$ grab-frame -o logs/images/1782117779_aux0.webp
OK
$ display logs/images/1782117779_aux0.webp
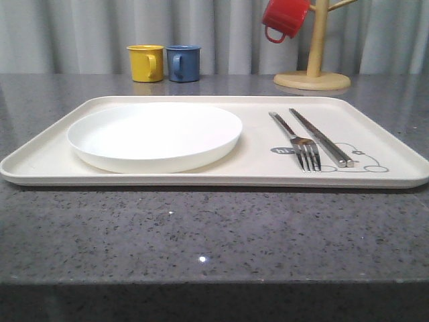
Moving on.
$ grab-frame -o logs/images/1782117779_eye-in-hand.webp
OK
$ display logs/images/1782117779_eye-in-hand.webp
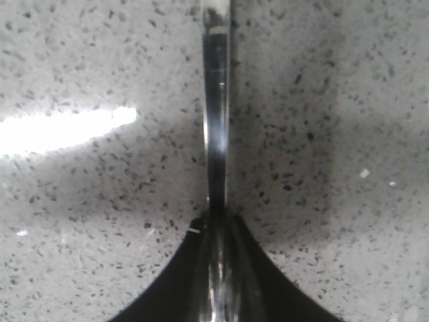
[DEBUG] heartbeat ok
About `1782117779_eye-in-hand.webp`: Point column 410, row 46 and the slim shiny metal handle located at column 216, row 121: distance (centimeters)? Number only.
6.8
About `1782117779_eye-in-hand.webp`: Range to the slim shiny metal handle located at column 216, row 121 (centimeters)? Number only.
10.9
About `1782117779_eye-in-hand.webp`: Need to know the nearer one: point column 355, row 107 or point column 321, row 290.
point column 355, row 107
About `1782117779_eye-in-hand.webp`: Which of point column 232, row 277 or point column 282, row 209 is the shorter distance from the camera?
point column 232, row 277
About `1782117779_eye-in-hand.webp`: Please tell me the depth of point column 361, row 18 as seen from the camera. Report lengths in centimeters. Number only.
10.4
